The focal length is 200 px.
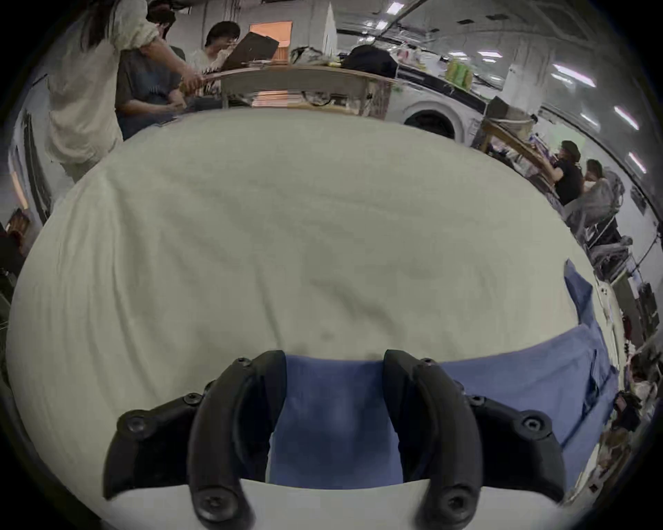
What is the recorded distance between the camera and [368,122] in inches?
19.45

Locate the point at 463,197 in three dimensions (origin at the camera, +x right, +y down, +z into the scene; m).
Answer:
(0.217, -0.113, 0.265)

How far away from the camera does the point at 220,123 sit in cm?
37.3

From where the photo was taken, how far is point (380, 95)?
736mm

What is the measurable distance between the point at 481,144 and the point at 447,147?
2.619 feet

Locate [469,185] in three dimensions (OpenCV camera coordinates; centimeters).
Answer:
(27.1, -15.7, 30.5)

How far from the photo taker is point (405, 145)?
1.223 ft

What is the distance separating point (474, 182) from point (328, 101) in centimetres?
121.0

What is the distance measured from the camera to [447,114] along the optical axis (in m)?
0.743

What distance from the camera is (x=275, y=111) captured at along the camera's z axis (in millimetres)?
486

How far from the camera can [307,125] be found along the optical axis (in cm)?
37.0

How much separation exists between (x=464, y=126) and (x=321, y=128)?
1022 mm

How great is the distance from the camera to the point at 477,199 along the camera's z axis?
0.273 metres

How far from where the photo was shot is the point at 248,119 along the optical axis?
1.315 feet

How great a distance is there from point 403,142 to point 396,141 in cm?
2.1

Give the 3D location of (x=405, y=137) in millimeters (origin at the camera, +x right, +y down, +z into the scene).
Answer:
(201, -351, 439)
